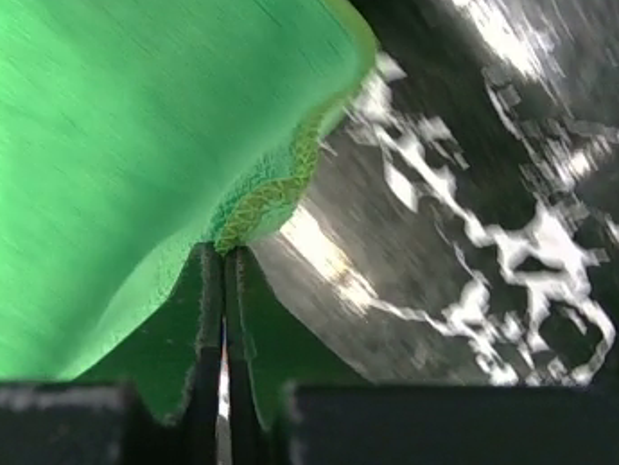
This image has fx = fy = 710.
How far into the scene is pixel 17,173, counting from the camera, in cm?

24.8 cm

Give the depth of pixel 253,266 relative to the camera. (Unit: cm)

13.1 cm

Pixel 524,349 and pixel 401,408: which is further from the camera?

pixel 524,349

Is it more than 2.4 cm from the camera to pixel 542,431?

yes

Hey, which is nearer the camera, pixel 542,29 or pixel 546,333?

pixel 542,29

